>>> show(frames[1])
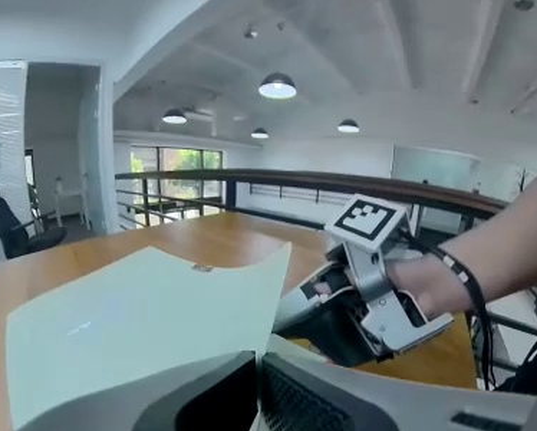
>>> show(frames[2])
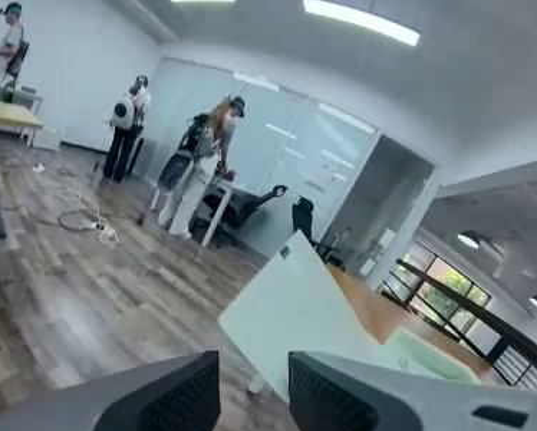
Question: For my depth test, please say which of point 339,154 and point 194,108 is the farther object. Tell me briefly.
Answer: Point 194,108, I'd say.

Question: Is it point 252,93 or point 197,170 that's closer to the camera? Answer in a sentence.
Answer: Pretty sure it's point 197,170.

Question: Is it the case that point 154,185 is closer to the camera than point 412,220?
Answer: nope

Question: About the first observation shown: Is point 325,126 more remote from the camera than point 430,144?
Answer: yep

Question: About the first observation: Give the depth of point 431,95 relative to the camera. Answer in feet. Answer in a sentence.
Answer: It's 15ft away.

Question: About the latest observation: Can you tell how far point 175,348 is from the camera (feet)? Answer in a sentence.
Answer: I'd say 3ft.

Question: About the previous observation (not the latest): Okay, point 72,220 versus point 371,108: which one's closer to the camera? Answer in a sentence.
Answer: The nearer one is point 72,220.

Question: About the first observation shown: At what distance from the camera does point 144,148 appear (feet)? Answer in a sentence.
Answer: The depth is 18ft.

